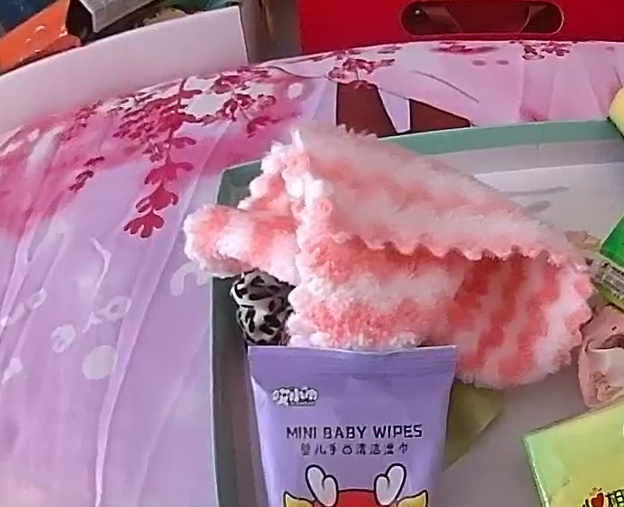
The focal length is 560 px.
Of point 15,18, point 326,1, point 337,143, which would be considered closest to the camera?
point 337,143

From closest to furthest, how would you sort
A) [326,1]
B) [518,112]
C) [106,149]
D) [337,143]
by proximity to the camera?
[337,143] → [518,112] → [106,149] → [326,1]

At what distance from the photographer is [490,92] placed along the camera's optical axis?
1.125 feet

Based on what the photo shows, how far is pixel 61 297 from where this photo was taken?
28.0 cm

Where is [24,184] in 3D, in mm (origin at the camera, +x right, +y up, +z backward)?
(-204, 56, -357)

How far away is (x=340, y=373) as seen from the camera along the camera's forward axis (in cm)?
16.1

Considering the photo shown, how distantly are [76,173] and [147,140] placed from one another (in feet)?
0.171

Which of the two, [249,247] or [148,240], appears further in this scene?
[148,240]

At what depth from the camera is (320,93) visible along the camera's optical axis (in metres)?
0.365

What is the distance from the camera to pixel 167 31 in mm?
413

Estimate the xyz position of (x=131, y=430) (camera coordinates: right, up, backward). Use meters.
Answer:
(-0.079, -0.070, -0.220)

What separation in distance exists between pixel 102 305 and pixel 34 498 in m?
0.101

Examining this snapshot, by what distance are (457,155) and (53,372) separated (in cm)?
23.0

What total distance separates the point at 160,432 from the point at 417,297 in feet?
0.409

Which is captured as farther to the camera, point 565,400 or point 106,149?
point 106,149

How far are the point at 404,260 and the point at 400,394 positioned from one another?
4.0cm

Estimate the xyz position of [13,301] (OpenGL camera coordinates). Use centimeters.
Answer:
(-17.2, -1.8, -28.5)

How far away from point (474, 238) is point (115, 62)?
370mm

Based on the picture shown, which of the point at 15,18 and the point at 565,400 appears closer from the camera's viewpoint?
the point at 565,400

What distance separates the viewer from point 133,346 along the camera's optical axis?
9.81 inches

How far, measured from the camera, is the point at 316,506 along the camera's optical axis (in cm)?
15.3

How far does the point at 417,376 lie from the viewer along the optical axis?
0.521 ft

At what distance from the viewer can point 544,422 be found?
7.52 inches
